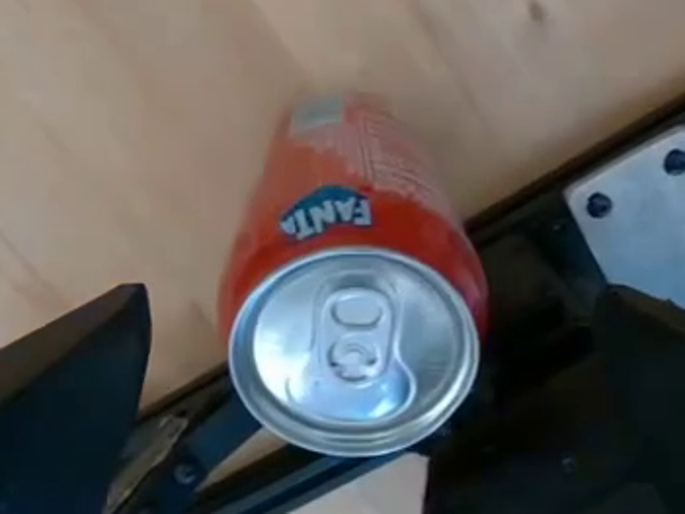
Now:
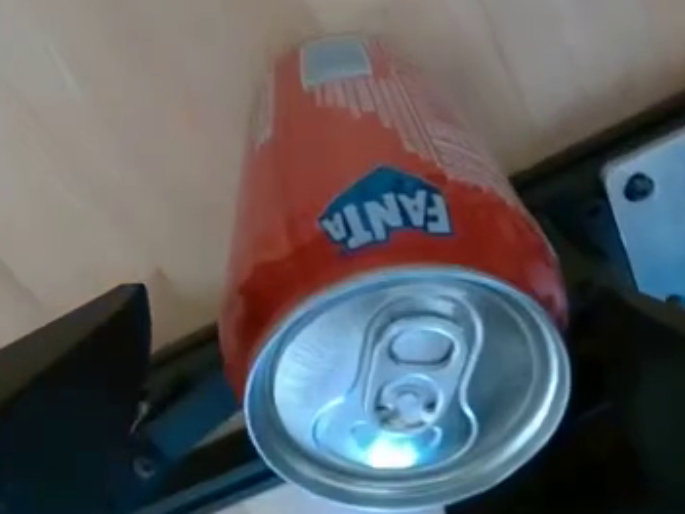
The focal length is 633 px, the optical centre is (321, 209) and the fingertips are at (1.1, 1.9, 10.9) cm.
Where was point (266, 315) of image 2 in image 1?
[241, 293]
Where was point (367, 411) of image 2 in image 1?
[324, 367]
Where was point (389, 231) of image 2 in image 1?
[326, 226]
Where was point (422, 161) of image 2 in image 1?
[359, 178]
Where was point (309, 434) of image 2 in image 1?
[283, 391]
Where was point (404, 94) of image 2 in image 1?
[362, 133]
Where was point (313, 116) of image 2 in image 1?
[289, 154]
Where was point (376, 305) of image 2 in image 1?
[320, 280]
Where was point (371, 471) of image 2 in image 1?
[340, 417]
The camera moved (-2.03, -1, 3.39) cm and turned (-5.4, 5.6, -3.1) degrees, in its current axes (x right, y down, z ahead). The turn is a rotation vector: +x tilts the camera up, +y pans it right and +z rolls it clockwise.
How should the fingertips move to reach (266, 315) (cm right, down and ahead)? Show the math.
In image 1: (241, 293)
Lens distortion: small
With the camera's turn undone = (241, 293) rotated by (5.4, -5.6, 3.1) degrees = (175, 228)
Parallax in x = 175 - 266 = -91 px
Pixels from centre = 175 - 321 = -146 px
Depth = (focal length * move right - pixels from centre * move ahead) / parallax = (633 * (-2.03) - (-146) * 3.39) / (-91) = (-1284.99 - (-494.94)) / (-91) = -790.05 / (-91) = 8.7 cm
Right of the camera = (x - centre x) * depth / focal length = (266 - 321) * 8.7 / 633 = -0.8 cm
Down from the camera = (y - centre y) * depth / focal length = (315 - 209) * 8.7 / 633 = 1.5 cm
From the fingertips = (right, down, depth) - fingertips = (-0.8, 1.5, 8.7) - (1.1, 1.9, 10.9) = (-1.9, -0.4, -2.2) cm
Between the fingers? maybe
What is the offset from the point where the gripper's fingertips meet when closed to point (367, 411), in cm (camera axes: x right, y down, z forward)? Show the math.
In image 1: (324, 367)
Lens distortion: small
With the camera's turn undone = (324, 367) rotated by (5.4, -5.6, 3.1) degrees = (256, 304)
Parallax in x = 256 - 367 = -111 px
Pixels from centre = 256 - 321 = -65 px
Depth = (focal length * move right - pixels from centre * move ahead) / parallax = (633 * (-2.03) - (-65) * 3.39) / (-111) = (-1284.99 - (-220.35)) / (-111) = -1064.64 / (-111) = 9.6 cm
Right of the camera = (x - centre x) * depth / focal length = (367 - 321) * 9.6 / 633 = 0.7 cm
Down from the camera = (y - centre y) * depth / focal length = (411 - 209) * 9.6 / 633 = 3.1 cm
From the fingertips = (right, down, depth) - fingertips = (0.7, 3.1, 9.6) - (1.1, 1.9, 10.9) = (-0.4, 1.2, -1.3) cm
Between the fingers? yes
